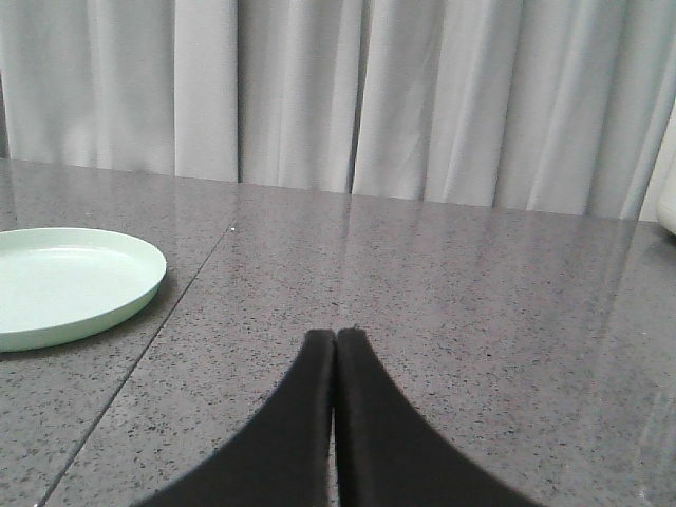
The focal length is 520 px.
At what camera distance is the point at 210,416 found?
275 mm

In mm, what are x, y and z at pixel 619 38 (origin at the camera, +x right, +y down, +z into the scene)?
(403, -283, 748)

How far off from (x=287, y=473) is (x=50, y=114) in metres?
0.833

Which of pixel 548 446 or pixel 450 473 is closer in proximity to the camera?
pixel 450 473

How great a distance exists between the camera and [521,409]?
320 millimetres

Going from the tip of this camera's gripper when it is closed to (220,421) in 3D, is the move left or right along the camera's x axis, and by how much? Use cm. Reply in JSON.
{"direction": "left", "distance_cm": 6.1}

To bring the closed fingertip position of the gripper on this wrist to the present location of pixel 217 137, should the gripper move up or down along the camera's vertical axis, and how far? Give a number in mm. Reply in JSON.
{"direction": "up", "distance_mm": 173}

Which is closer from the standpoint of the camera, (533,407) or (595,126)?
(533,407)

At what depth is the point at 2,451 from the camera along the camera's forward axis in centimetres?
24.4

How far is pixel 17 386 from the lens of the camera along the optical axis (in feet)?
0.956

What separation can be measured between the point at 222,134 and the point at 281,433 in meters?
0.720

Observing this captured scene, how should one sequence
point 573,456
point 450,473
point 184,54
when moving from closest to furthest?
point 450,473 < point 573,456 < point 184,54

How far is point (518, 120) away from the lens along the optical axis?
2.643 ft

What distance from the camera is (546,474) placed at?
10.62 inches

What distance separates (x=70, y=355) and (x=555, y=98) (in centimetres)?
73.2

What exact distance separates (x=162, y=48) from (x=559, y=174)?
61.8 cm

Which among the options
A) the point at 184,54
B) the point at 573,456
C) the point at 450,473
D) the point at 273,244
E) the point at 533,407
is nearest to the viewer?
the point at 450,473

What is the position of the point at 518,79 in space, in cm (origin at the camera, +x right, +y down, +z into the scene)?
(27.4, -23.7, 79.2)

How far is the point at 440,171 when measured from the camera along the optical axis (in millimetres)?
815

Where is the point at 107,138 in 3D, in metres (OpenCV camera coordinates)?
(-0.332, -0.142, 0.760)

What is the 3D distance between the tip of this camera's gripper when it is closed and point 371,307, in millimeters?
305

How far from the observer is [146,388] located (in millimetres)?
295

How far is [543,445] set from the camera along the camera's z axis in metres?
0.291

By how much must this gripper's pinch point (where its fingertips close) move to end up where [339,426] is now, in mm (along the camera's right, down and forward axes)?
(0, 5, -24)

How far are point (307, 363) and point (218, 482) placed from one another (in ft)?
0.121

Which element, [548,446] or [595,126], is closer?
[548,446]

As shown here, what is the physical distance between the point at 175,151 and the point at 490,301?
51.6 cm
